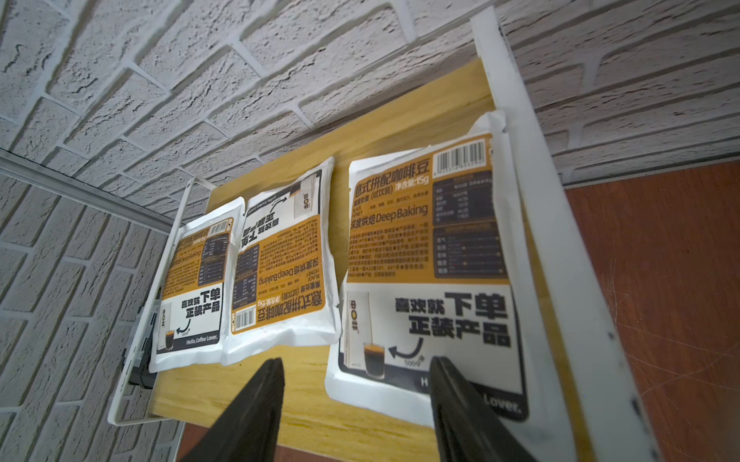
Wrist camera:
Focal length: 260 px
Q1. Camera-to-bagged coffee beans @ <280, 260> range (millimeters)?
A1. 175

Q2. How far away does the spot at <74, 290> sit from the point where this was shot (millimeters)?
A2. 590

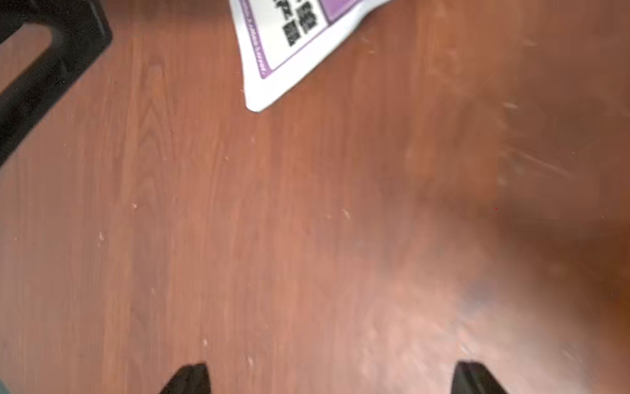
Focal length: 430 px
Q3. Camera-to-spot at <76, 8> range (millimeters)?
A3. 126

Q4. How far away does the spot at <306, 332> sit from the point where this was shot (millimeters)?
A4. 174

